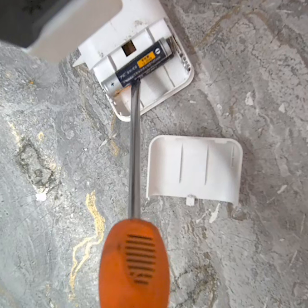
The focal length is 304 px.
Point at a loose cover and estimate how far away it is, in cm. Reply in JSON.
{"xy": [194, 170], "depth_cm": 18.7}
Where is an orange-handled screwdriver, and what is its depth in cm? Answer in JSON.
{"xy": [133, 280], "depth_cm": 8.7}
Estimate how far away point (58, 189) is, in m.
0.21
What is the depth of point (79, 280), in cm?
21.5
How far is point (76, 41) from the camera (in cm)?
9.7
